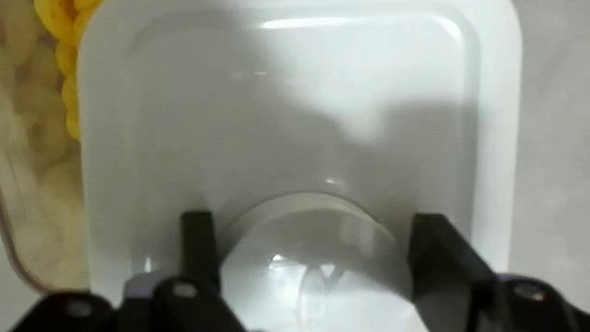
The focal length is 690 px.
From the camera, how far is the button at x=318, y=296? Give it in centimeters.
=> 16.5
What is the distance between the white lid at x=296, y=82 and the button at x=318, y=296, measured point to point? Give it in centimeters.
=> 5.1
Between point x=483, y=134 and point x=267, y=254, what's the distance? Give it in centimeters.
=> 6.1
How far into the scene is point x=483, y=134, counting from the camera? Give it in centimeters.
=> 17.7
